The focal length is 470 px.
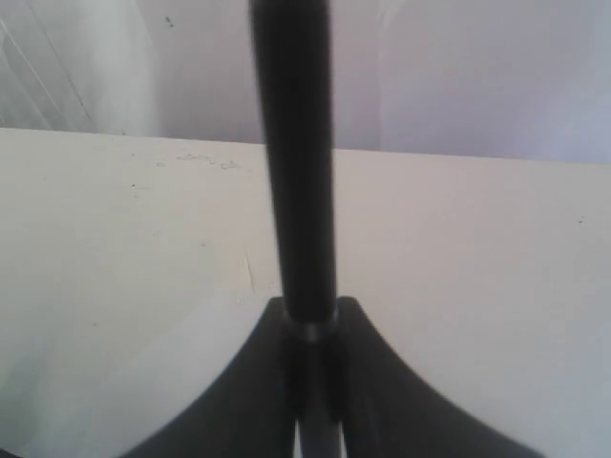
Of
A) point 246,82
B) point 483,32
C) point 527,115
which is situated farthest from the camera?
point 246,82

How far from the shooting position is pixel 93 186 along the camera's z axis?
1.598 ft

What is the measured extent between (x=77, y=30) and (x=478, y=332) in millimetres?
536

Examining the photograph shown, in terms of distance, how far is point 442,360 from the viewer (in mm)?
326

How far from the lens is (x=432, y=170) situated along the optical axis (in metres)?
0.444

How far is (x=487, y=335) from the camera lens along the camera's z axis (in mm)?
334

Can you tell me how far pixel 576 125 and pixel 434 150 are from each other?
14.3 centimetres

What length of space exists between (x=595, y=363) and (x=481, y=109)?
280 millimetres

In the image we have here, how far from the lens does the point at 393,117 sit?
535 mm

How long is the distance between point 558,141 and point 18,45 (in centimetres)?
65.5

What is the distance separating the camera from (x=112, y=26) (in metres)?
0.531

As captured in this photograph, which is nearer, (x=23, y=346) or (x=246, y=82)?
(x=23, y=346)

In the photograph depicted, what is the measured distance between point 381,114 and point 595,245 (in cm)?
25.5

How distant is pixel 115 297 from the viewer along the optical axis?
1.293ft

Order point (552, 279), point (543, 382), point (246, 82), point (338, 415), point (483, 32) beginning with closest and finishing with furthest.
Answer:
point (338, 415) < point (543, 382) < point (552, 279) < point (483, 32) < point (246, 82)

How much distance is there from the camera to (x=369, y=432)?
0.067 metres

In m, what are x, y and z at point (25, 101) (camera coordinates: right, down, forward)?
(-0.397, -0.153, 0.677)

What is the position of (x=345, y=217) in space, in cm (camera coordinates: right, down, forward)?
(3.6, 0.7, 42.0)

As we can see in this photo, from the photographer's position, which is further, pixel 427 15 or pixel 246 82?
pixel 246 82

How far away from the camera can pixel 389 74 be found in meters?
0.497

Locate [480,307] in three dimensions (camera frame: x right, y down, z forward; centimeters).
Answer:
(13.0, 7.2, 34.8)

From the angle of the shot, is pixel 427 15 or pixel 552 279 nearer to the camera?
pixel 552 279

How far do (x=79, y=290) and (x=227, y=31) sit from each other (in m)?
0.293
